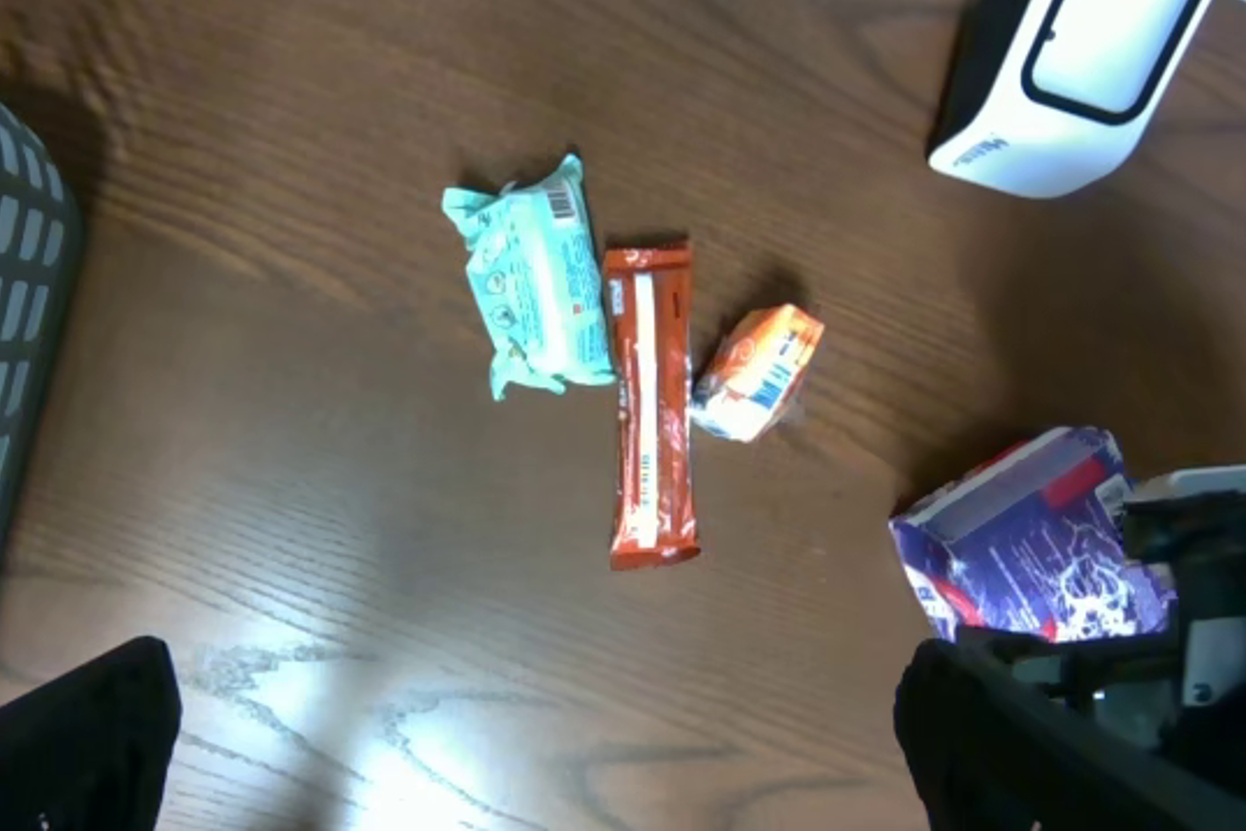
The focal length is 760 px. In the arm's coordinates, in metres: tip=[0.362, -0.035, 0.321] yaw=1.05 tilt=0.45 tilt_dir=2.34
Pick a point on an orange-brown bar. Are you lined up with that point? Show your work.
Orange-brown bar: at (650, 402)
Where the gripper would land: (452, 457)
Error right in the picture ≈ 0.107 m
Error up in the picture ≈ 0.032 m
Picture right, in the arm's axes = (cos(yaw), sin(yaw)) = (cos(1.05), sin(1.05)) = (0.498, 0.867)
Picture up, in the arm's axes = (-sin(yaw), cos(yaw)) = (-0.867, 0.498)
Move = error right · picture right + error up · picture up = 0.107 · (0.498, 0.867) + 0.032 · (-0.867, 0.498) = (0.026, 0.109) m
Target = tip + move = (0.362, -0.035) + (0.026, 0.109) = (0.388, 0.074) m
Distance to move = √(0.026² + 0.109²) = 0.112 m
Lined up (within 0.02 m)? 0.112 ≥ 0.02, so no
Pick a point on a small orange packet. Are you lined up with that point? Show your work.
Small orange packet: at (762, 374)
Where the gripper would land: (452, 457)
Error right in the picture ≈ 0.157 m
Error up in the picture ≈ 0.046 m
Picture right, in the arm's axes = (cos(yaw), sin(yaw)) = (cos(1.05), sin(1.05)) = (0.498, 0.867)
Picture up, in the arm's axes = (-sin(yaw), cos(yaw)) = (-0.867, 0.498)
Move = error right · picture right + error up · picture up = 0.157 · (0.498, 0.867) + 0.046 · (-0.867, 0.498) = (0.038, 0.159) m
Target = tip + move = (0.362, -0.035) + (0.038, 0.159) = (0.400, 0.124) m
Distance to move = √(0.038² + 0.159²) = 0.163 m
Lined up (within 0.02 m)? 0.163 ≥ 0.02, so no
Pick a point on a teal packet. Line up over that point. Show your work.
Teal packet: at (541, 288)
Where the gripper would land: (452, 457)
Error right in the picture ≈ 0.044 m
Error up in the picture ≈ 0.090 m
Picture right, in the arm's axes = (cos(yaw), sin(yaw)) = (cos(1.05), sin(1.05)) = (0.498, 0.867)
Picture up, in the arm's axes = (-sin(yaw), cos(yaw)) = (-0.867, 0.498)
Move = error right · picture right + error up · picture up = 0.044 · (0.498, 0.867) + 0.090 · (-0.867, 0.498) = (-0.056, 0.083) m
Target = tip + move = (0.362, -0.035) + (-0.056, 0.083) = (0.306, 0.048) m
Distance to move = √((-0.056)² + 0.083²) = 0.100 m
Lined up already (within 0.02 m)? 0.100 ≥ 0.02, so no
